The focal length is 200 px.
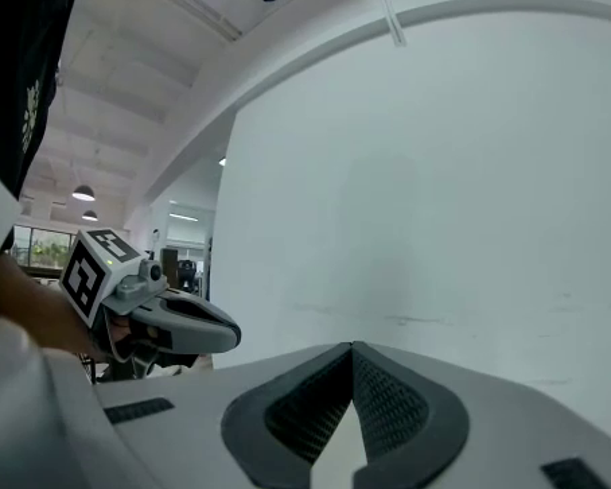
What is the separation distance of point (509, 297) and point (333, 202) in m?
0.535

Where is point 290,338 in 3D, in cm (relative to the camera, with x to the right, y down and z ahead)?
(-6.2, 32.4, 67.8)

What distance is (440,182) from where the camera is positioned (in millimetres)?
412

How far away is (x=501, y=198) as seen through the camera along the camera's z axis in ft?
1.032

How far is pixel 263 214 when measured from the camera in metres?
0.837

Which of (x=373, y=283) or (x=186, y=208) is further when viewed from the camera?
(x=186, y=208)

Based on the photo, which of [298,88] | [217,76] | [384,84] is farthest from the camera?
[217,76]

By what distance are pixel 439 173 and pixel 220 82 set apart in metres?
2.082

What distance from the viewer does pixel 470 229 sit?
35.9cm

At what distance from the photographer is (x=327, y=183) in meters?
0.640

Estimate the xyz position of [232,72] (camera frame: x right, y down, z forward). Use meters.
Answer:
(-0.708, -1.459, 1.449)

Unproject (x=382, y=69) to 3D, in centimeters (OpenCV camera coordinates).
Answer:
(24.3, -63.4, 55.2)

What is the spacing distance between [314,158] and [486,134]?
0.545 m

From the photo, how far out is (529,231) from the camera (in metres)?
0.268

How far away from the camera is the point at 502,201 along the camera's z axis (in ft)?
1.025

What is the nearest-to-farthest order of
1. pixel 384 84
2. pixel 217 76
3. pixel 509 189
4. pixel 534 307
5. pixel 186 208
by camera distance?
pixel 534 307
pixel 509 189
pixel 384 84
pixel 217 76
pixel 186 208

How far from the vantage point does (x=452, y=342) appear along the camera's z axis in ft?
1.168

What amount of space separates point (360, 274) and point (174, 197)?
479.0 cm

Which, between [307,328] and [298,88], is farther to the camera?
[298,88]

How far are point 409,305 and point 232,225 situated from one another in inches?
33.57

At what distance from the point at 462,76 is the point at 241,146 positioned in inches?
41.16

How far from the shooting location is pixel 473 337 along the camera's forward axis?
1.077 feet

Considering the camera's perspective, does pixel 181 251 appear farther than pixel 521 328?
Yes
